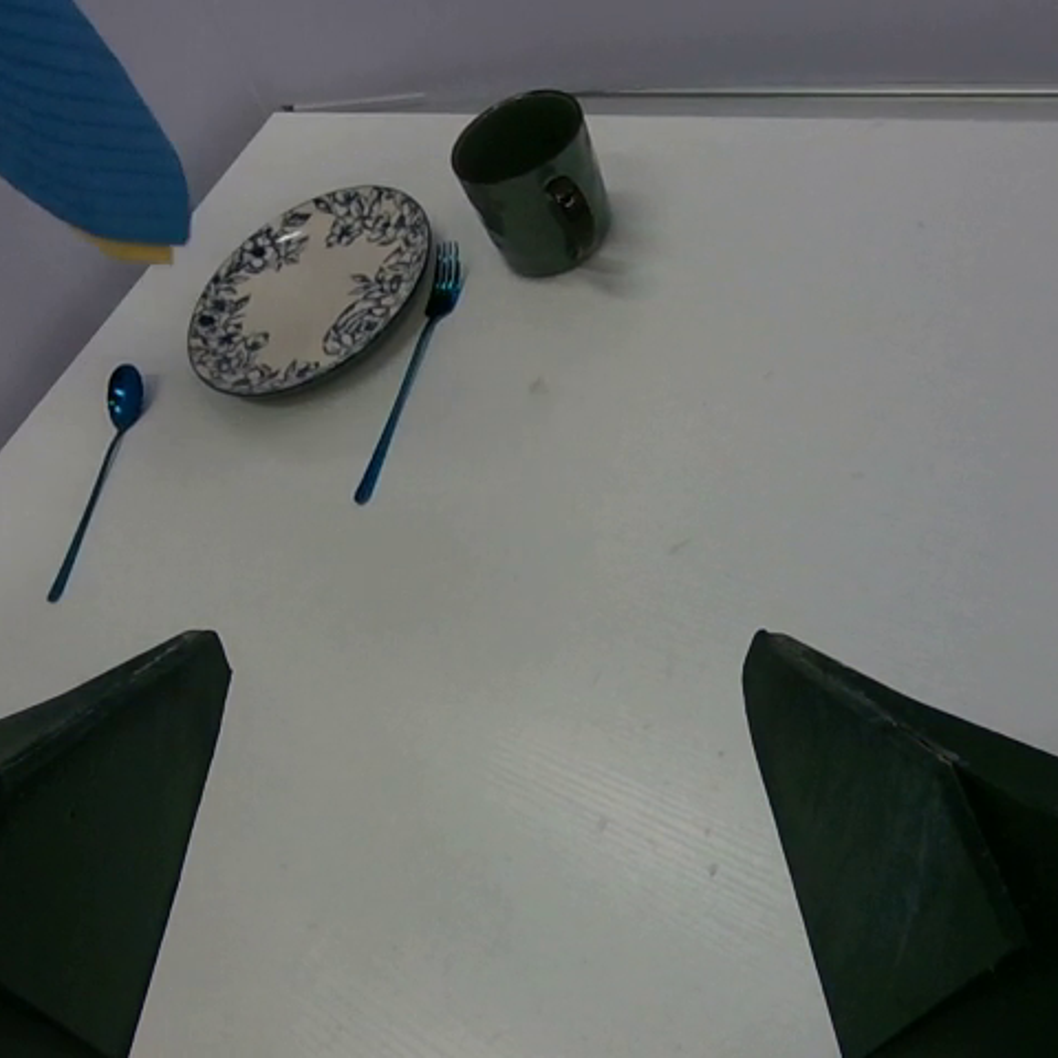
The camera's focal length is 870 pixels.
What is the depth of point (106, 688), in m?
0.111
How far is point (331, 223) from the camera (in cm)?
71.9
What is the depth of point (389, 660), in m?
0.487
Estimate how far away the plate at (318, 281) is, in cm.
67.4
